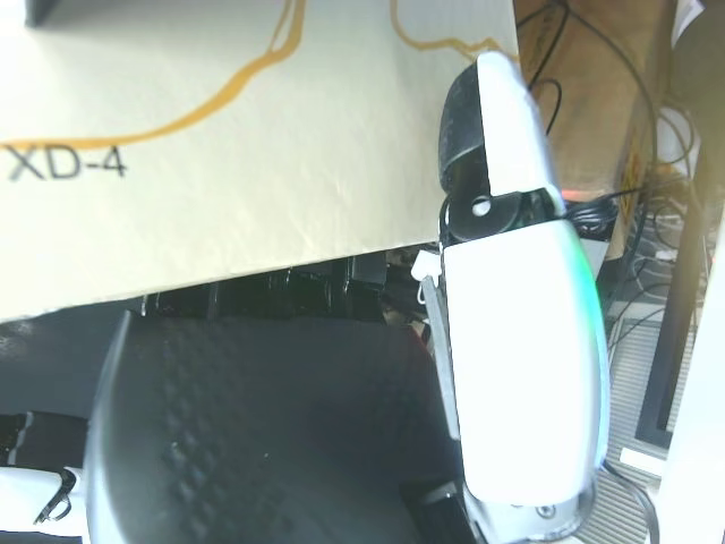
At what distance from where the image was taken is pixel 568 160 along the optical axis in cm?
48.7

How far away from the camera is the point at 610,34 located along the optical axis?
516 millimetres

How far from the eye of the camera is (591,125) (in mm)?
488

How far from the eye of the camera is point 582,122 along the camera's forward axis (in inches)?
19.39

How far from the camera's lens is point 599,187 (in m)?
0.465

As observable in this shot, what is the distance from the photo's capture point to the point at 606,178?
18.27 inches

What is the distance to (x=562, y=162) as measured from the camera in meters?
0.488

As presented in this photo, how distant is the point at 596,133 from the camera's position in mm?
482
